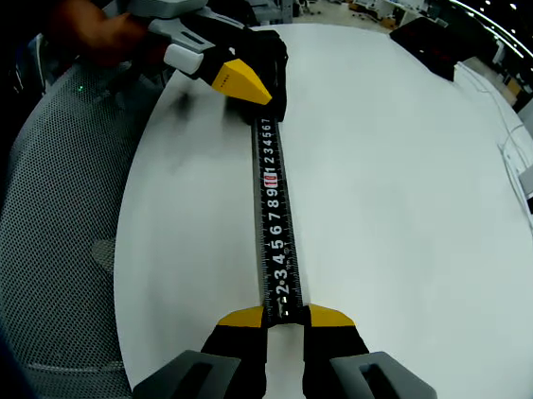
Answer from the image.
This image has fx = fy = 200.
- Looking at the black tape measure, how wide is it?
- The span of the black tape measure from edge to edge is 0.022 meters.
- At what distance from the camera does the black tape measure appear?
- The camera is separated from the black tape measure by 0.108 meters.
